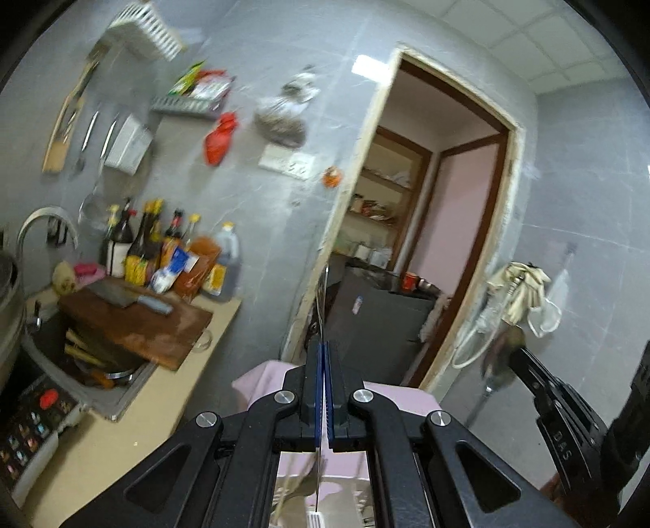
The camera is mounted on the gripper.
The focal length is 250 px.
Is the separation between the pink-clothed worktop seen at x=263, y=375 and the camera under 30 cm?
a: No
b: Yes
a
Can you tell how far pixel x=527, y=243 is from the camera?
a: 83.9 cm
b: 39.0 cm
a
Need depth of pixel x=183, y=272 from the camera.
a: 68.6 cm
b: 42.4 cm
a
